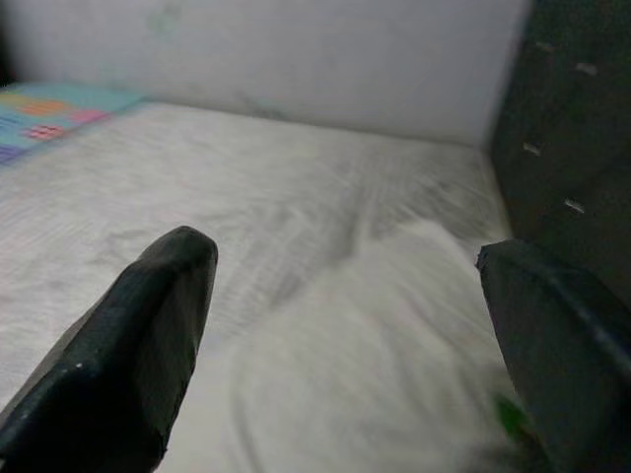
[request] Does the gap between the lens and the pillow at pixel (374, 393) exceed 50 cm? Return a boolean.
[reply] false
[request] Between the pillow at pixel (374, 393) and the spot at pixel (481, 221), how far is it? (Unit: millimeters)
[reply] 640 mm
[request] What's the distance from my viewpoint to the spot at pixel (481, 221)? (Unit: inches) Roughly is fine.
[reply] 35 in
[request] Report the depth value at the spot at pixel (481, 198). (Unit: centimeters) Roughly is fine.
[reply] 96 cm
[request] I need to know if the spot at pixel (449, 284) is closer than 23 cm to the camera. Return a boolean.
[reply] false
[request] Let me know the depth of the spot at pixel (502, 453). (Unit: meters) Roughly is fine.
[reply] 0.33 m
